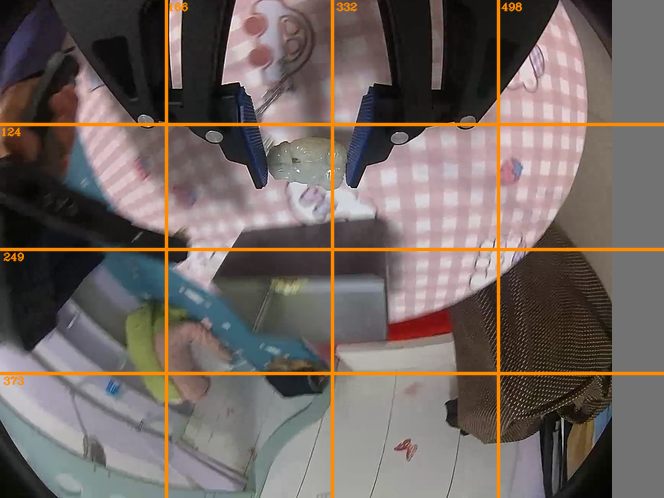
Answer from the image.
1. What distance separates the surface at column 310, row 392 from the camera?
Approximately 116.7 centimetres.
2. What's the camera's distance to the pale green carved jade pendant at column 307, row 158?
Approximately 11.8 centimetres.
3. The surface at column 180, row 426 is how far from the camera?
Approximately 131.6 centimetres.
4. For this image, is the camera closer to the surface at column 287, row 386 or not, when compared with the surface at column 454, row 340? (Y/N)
N.
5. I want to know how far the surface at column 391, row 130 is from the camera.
Approximately 7.3 centimetres.
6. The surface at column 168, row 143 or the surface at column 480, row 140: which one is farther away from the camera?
The surface at column 168, row 143.
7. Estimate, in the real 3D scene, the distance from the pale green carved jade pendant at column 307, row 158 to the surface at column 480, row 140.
Approximately 12.8 centimetres.
